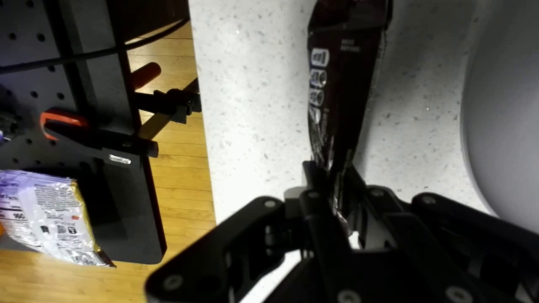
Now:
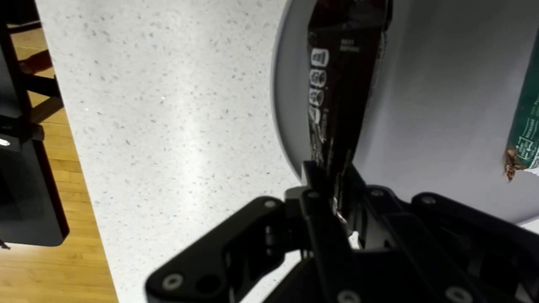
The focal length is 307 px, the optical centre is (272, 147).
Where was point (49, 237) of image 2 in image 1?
[150, 255]
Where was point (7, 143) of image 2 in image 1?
[128, 161]
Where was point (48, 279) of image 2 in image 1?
[119, 288]
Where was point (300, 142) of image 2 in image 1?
[482, 150]
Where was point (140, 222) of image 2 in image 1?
hidden
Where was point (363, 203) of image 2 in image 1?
on the gripper
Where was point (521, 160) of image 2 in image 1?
out of view
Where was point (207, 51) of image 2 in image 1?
hidden
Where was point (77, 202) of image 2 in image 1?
hidden
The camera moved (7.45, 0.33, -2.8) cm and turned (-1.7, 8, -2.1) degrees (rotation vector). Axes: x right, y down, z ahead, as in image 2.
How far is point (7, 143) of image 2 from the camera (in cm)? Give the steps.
In image 1: (128, 161)
Lens distortion: small
Without the rotation = (128, 161) rotated by (1.7, -8, 2.1) degrees = (71, 146)
Disparity in x = 71 - 7 = 64 px
Pixels from centre = 71 - 272 = -201 px
Depth = (focal length · move right - pixels from centre · move ahead) / disparity = (307 · 7.45 - (-201) · (-2.8)) / 64 = (2287.15 - 562.8) / 64 = 1724.35 / 64 = 26.9 cm
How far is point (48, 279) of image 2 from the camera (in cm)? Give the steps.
In image 1: (119, 288)
Lens distortion: small
Without the rotation = (119, 288) rotated by (1.7, -8, 2.1) degrees = (58, 282)
Disparity in x = 58 - 48 = 10 px
Pixels from centre = 58 - 272 = -214 px
Depth = (focal length · move right - pixels from centre · move ahead) / disparity = (307 · 7.45 - (-214) · (-2.8)) / 10 = (2287.15 - 599.2) / 10 = 1687.95 / 10 = 168.8 cm
